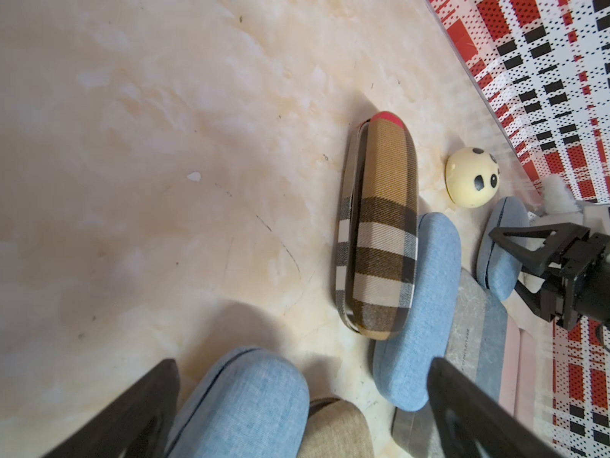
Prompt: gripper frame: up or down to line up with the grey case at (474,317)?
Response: down

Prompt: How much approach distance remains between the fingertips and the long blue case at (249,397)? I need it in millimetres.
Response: 9

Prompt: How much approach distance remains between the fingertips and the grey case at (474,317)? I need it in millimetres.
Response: 130

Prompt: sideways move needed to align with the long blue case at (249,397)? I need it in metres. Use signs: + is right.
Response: -0.024

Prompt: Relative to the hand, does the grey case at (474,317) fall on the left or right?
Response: right

